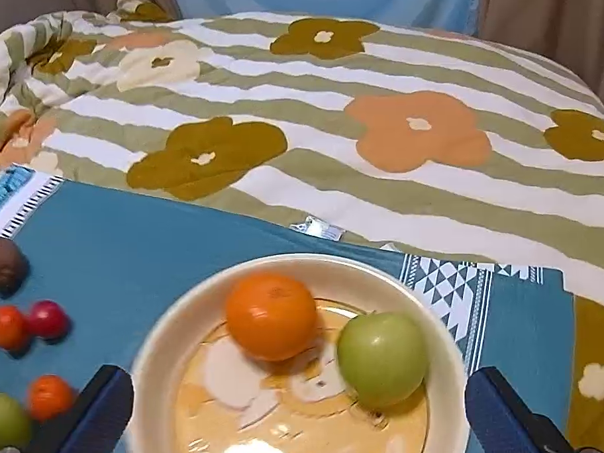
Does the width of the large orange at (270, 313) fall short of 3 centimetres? nope
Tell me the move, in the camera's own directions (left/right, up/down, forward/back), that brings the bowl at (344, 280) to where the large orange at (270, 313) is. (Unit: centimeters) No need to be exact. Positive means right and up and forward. (-5, -2, -3)
